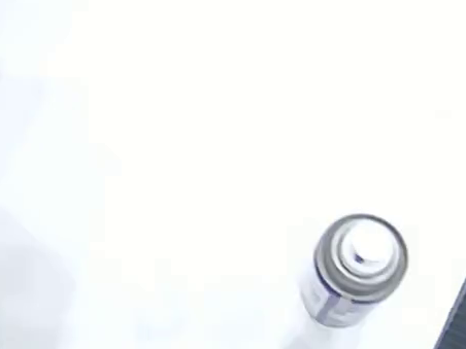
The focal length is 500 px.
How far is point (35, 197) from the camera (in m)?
0.358
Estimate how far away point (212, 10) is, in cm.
39.3
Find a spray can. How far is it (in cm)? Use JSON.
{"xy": [361, 257], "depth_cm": 22.7}
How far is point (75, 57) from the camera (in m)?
0.390
